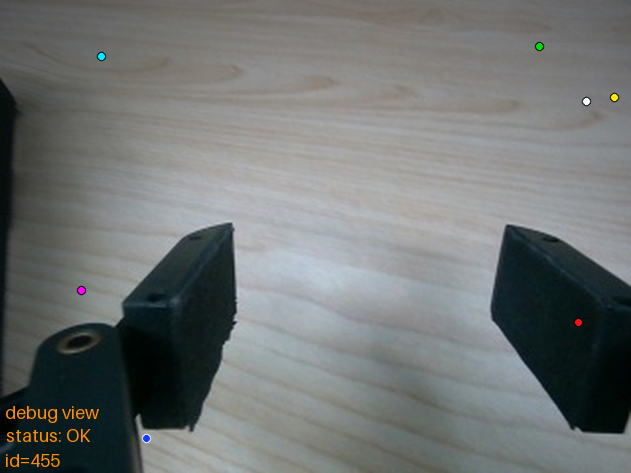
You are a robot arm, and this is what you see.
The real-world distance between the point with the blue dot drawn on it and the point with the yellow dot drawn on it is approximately 22.8 centimeters.
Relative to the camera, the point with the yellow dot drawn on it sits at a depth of 18.5 centimeters.
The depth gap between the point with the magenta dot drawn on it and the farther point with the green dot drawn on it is 4.2 centimeters.
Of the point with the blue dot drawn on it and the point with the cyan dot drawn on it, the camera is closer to the point with the blue dot drawn on it.
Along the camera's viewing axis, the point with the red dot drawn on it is 7.2 centimeters out.
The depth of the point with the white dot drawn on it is 18.5 centimeters.
